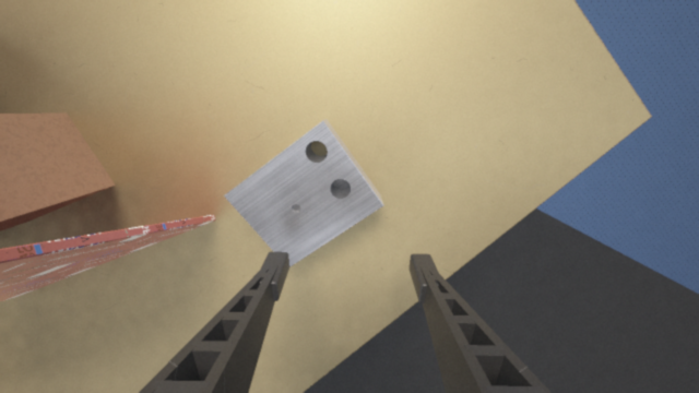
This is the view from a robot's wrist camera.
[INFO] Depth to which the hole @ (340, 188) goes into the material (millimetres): 19 millimeters
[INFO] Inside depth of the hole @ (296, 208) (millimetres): 3 millimeters
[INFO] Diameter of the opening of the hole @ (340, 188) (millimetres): 11 millimeters
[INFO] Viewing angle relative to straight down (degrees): 18°
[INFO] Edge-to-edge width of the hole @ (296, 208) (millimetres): 5 millimeters
